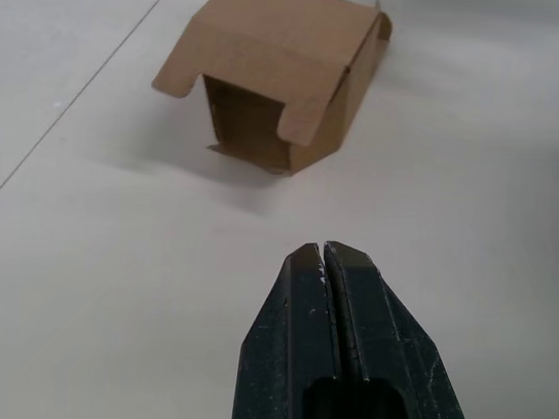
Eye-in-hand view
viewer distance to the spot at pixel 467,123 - 0.298 metres
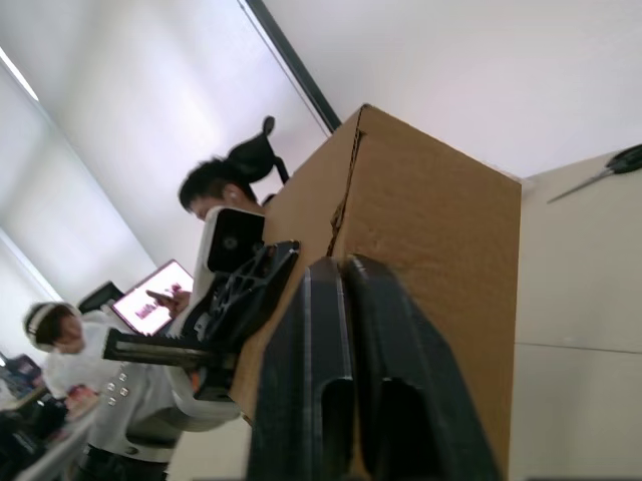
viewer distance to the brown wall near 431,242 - 0.118 metres
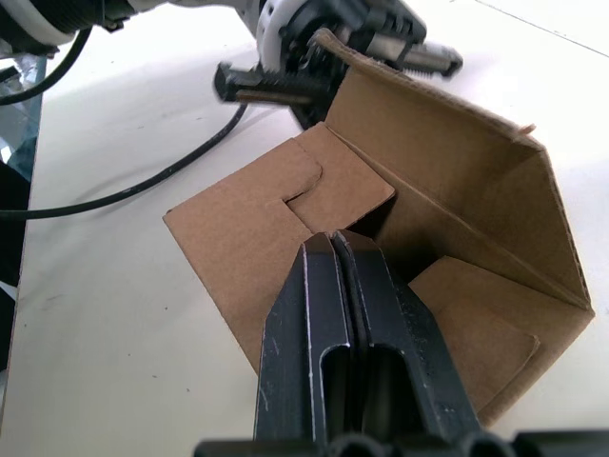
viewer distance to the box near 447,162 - 0.089 metres
